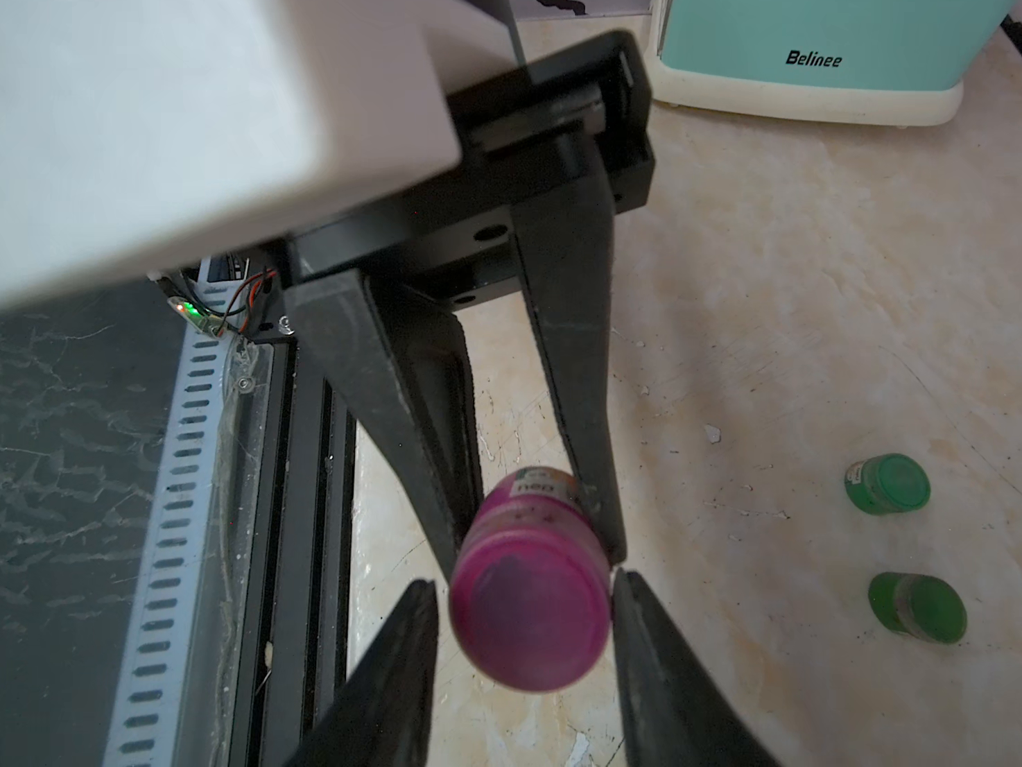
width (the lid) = 3 centimetres.
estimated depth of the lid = 9 centimetres.
